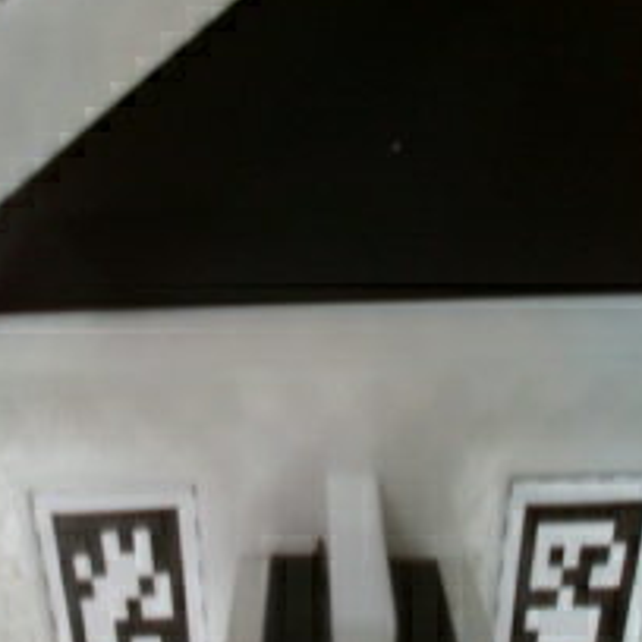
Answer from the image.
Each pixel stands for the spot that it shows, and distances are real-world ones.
### Checking: how far is point [457, 29] from point [454, 410]?
3.2 cm.

### Calculate the distance from point [171, 127] to point [501, 366].
5.4 cm.

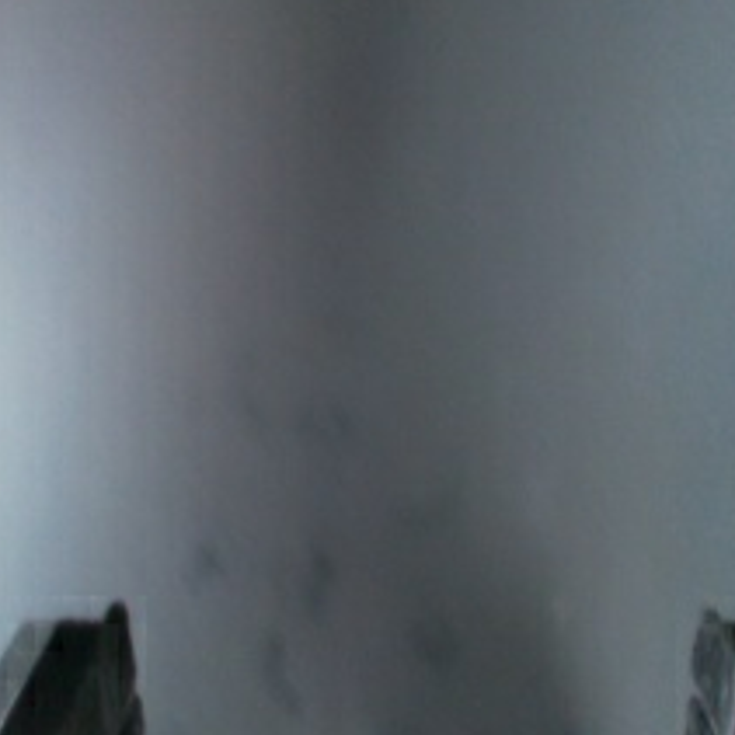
### Checking: how far is point [405, 531] from point [92, 196]?
11.2 cm.

### Calculate the distance from point [273, 597] to point [33, 210].
10.0 cm.

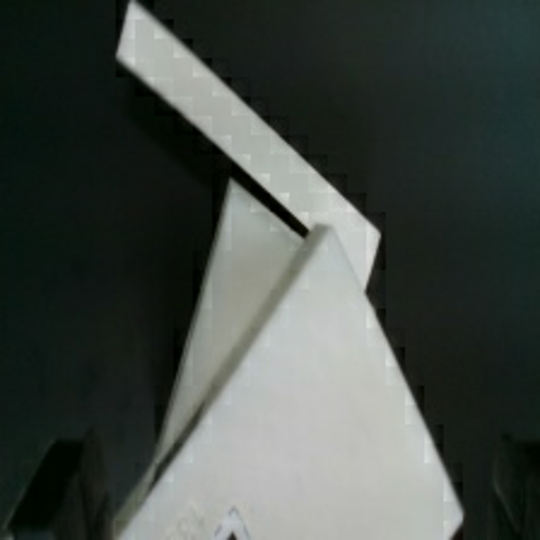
### Checking: how far is point [370, 362] from point [473, 478]?
24.9 cm.

### Calculate the distance from point [454, 377] to point [92, 423].
26.3 cm.

